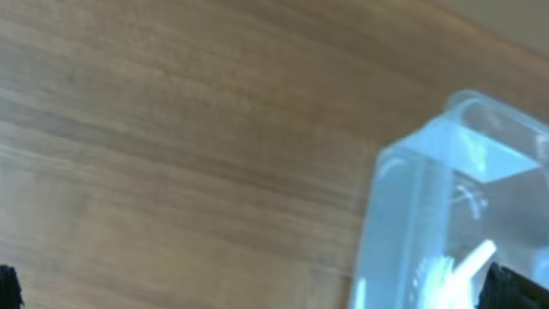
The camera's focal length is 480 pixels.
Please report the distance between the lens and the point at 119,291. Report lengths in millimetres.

About 297 mm.

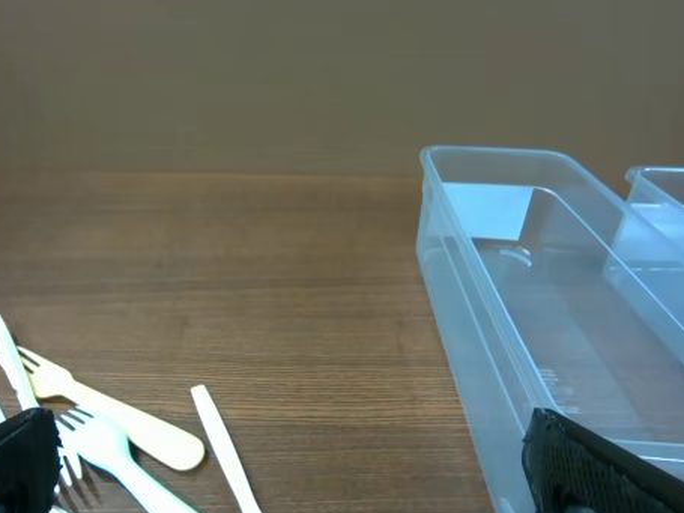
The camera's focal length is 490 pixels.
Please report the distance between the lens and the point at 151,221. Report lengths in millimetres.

About 491 mm.

